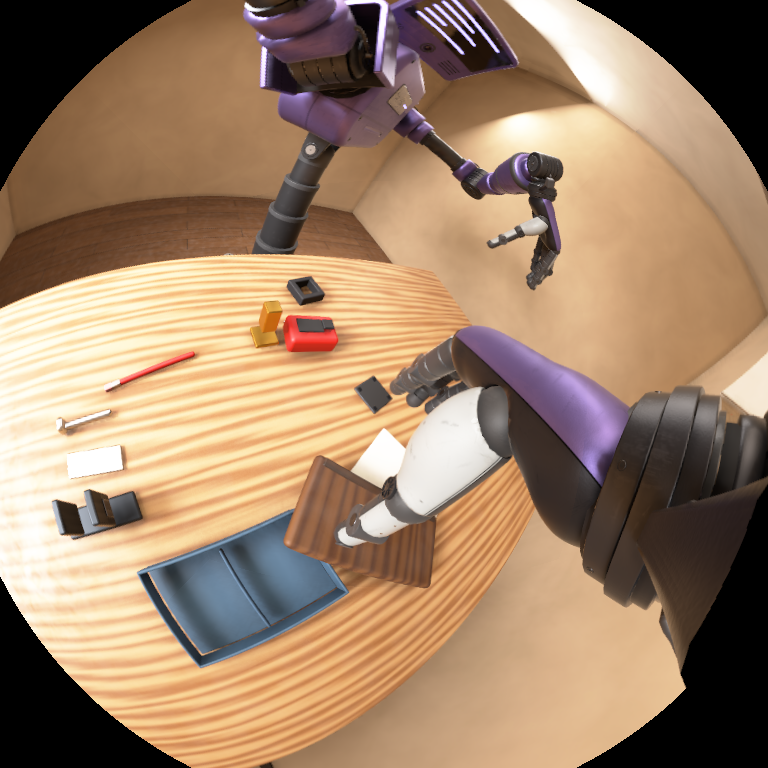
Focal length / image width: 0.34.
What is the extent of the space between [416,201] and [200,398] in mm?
2621

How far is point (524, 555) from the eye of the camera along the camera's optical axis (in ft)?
2.91

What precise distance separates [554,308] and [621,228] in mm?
839

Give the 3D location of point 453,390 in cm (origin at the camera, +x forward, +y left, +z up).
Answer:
(31.8, -8.8, -0.8)

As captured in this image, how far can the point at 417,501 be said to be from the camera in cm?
14.2

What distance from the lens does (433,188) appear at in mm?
1929

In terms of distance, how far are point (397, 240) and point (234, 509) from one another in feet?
8.89

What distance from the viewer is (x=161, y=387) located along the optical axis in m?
0.27

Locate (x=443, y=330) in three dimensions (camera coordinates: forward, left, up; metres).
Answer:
(0.751, -0.178, 0.160)

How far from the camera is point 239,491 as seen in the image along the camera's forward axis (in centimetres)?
28.1

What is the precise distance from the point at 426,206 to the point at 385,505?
2619 mm

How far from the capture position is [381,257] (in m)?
2.46

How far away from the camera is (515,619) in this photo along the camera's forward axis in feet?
1.79

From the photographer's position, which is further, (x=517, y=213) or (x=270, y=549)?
(x=517, y=213)

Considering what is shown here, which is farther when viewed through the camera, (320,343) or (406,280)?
(406,280)

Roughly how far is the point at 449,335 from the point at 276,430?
0.58 m

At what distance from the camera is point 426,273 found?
2.978 ft

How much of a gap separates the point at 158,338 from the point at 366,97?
612mm

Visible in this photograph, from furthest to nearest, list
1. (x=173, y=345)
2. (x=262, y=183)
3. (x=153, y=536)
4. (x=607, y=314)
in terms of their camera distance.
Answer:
(x=262, y=183)
(x=607, y=314)
(x=173, y=345)
(x=153, y=536)

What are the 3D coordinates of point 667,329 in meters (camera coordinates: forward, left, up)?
(0.936, -1.878, 0.361)

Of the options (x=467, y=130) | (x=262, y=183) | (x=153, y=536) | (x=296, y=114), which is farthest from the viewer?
(x=262, y=183)

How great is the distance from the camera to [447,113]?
1.49 meters

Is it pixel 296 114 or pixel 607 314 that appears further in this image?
pixel 607 314
